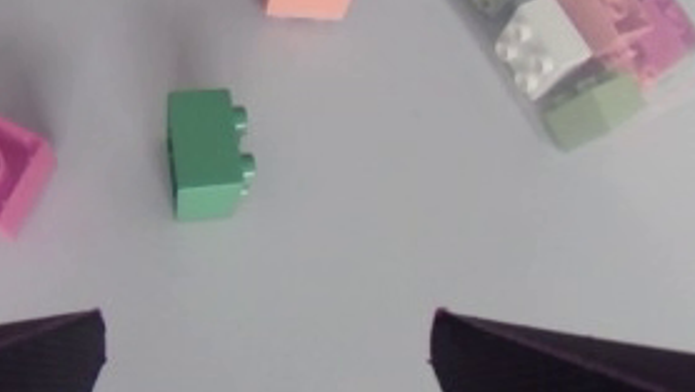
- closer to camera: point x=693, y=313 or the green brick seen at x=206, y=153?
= green brick seen at x=206, y=153
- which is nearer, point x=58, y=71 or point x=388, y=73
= point x=58, y=71
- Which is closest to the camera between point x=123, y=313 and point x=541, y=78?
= point x=123, y=313
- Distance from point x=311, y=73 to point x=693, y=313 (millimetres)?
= 209
